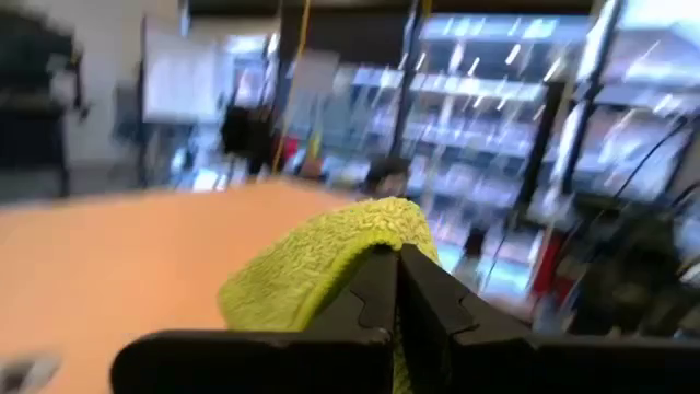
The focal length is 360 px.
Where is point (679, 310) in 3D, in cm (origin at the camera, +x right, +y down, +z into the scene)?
(38.3, 12.9, 41.1)

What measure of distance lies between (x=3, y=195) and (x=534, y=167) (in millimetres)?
3526

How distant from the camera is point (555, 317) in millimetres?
705

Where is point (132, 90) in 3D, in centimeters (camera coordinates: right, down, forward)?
(-203.4, -101.7, 323.7)

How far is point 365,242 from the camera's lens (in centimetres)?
10.4

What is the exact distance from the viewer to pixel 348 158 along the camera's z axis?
144.41 inches

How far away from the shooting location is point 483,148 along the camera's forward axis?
3.170 metres

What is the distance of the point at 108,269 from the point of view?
0.659m

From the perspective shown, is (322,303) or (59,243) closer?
(322,303)

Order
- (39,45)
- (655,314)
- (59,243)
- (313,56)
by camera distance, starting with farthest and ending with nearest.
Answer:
1. (313,56)
2. (39,45)
3. (59,243)
4. (655,314)

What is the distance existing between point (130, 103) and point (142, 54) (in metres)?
0.461

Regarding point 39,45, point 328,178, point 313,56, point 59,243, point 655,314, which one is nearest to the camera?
point 655,314

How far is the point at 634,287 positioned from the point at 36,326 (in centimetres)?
81.0

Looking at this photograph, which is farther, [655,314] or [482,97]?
[482,97]

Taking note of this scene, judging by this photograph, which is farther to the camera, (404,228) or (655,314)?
(655,314)

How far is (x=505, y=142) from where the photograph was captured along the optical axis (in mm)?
3088

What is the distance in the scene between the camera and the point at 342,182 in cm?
221.3

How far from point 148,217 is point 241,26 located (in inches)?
134.34

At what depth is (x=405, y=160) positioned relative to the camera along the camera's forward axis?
2385 millimetres

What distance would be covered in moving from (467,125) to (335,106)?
1.331 meters

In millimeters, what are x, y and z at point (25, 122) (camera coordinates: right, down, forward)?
(-2472, -592, 2644)

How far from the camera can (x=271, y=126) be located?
2285mm

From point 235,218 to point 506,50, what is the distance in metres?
2.869
